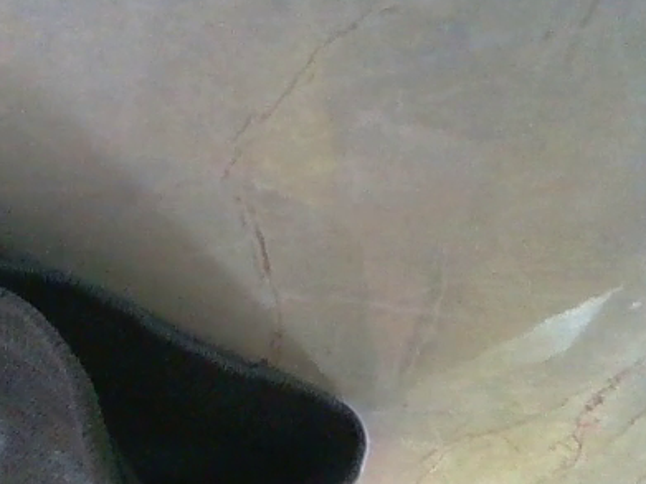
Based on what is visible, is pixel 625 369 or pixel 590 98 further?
pixel 625 369

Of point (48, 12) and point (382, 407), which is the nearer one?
point (48, 12)

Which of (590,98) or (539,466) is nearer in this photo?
(590,98)

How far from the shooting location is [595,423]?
3.34 inches

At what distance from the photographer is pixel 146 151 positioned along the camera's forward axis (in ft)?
0.22

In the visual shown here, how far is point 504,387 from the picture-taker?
8.3 cm

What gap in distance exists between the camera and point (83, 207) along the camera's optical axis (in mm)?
73

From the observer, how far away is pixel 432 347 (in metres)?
0.08

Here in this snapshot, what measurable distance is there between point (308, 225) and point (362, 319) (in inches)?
0.61

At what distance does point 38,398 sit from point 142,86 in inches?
2.03

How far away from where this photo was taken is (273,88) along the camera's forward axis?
0.06 m

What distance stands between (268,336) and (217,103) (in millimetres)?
34

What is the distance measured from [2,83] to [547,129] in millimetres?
52

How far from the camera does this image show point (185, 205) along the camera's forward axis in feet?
0.23

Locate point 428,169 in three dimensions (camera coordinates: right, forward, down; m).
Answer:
(0.010, 0.063, -0.007)

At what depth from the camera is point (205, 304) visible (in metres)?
0.08

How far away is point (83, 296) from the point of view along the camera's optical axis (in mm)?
82

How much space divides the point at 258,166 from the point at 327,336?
26 millimetres

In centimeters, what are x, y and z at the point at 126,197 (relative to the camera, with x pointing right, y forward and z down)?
(-2.2, 7.1, -0.5)

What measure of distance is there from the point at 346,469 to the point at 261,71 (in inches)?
2.32

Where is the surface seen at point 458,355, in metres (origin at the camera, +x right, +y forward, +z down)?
(0.016, 0.080, 0.014)
